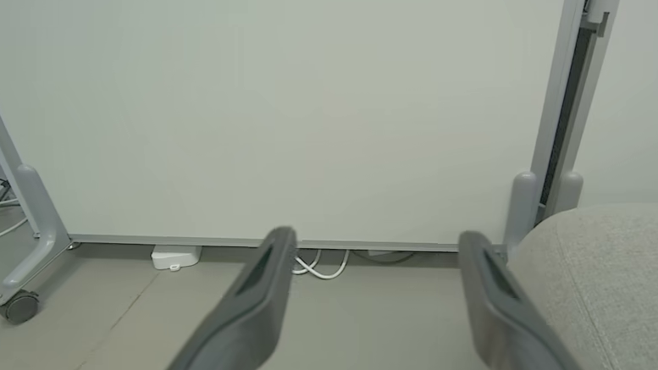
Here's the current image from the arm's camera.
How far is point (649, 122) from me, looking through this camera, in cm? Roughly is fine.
roughly 62cm

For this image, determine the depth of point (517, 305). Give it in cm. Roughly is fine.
roughly 7cm

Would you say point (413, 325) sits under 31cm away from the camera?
no

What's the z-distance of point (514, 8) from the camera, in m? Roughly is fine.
roughly 0.59m

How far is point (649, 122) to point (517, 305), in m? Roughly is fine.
roughly 0.74m

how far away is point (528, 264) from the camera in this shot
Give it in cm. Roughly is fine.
roughly 40cm

